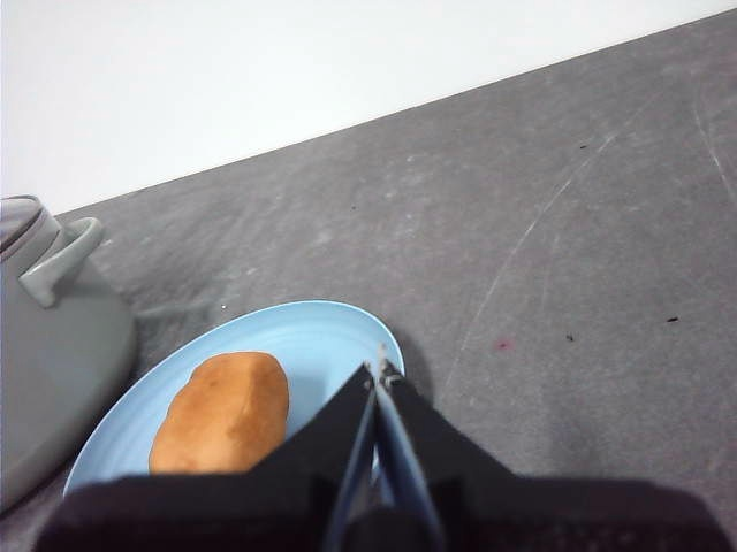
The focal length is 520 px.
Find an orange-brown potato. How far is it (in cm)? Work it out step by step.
Location: (221, 414)
Endpoints: (167, 412), (287, 412)
Span in pixels = 287 - 167 = 120 px
True span: about 6.0 cm
Distance = focal length * true span / span in pixels = 520 * 6.0 / 120 = 26.0 cm
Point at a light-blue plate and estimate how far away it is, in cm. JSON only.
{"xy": [310, 342], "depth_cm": 35.5}
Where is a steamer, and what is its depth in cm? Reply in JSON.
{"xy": [51, 344], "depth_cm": 31.8}
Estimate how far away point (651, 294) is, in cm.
29.6
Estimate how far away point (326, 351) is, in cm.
34.3
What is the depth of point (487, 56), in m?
0.705
